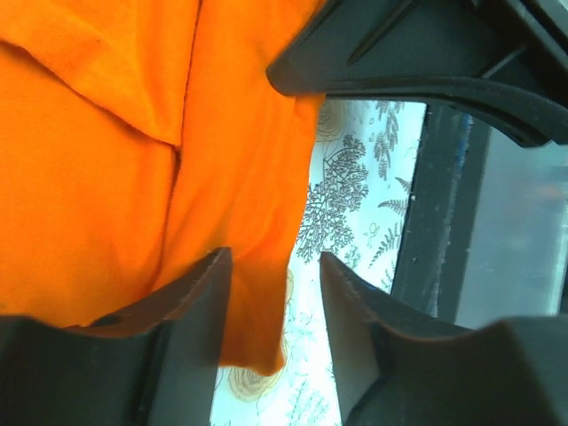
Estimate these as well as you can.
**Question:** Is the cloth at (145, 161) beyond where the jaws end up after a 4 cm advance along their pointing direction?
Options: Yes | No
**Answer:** No

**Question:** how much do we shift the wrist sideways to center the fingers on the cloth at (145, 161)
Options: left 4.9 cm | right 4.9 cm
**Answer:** left 4.9 cm

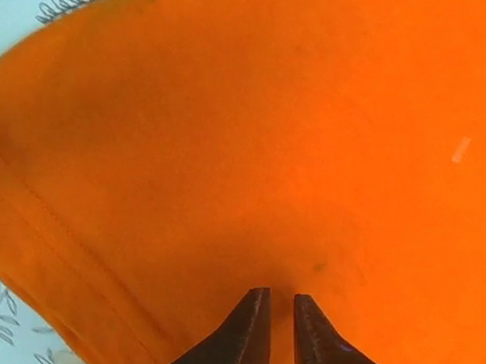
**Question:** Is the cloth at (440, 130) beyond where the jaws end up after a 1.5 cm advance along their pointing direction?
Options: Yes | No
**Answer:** Yes

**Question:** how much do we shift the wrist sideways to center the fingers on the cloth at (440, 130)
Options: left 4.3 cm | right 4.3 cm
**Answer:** right 4.3 cm

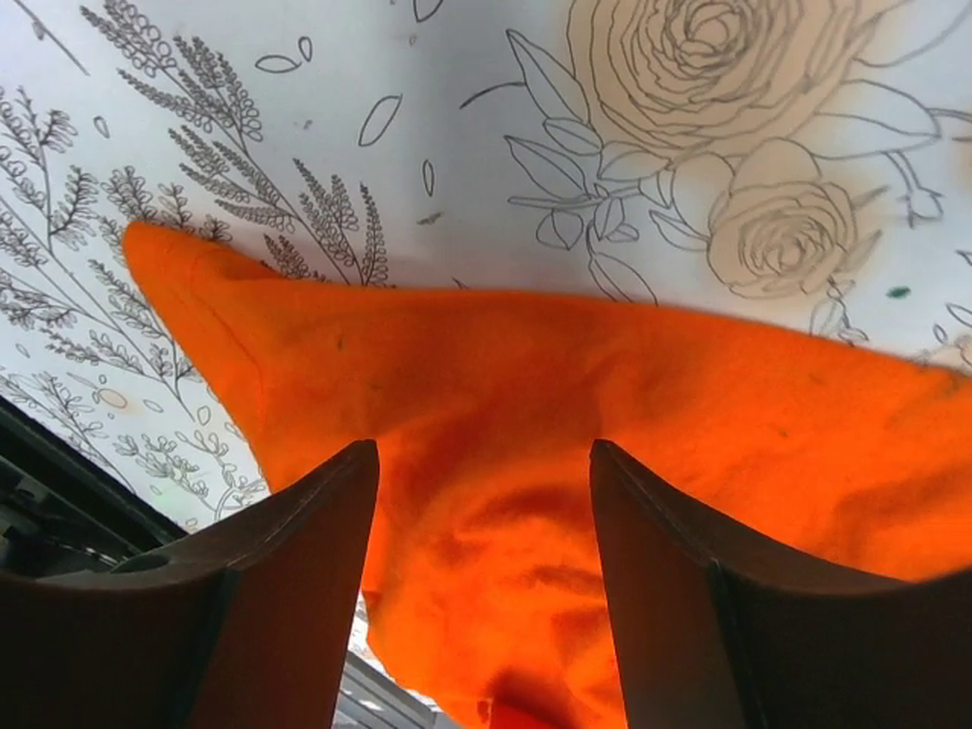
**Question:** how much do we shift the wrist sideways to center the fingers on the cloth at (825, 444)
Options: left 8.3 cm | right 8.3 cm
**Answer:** right 8.3 cm

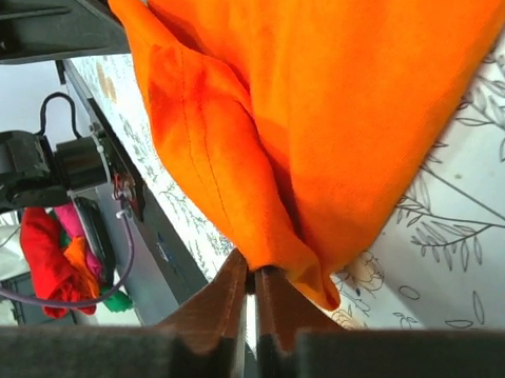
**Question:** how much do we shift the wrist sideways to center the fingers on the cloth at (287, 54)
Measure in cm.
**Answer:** right 1.1 cm

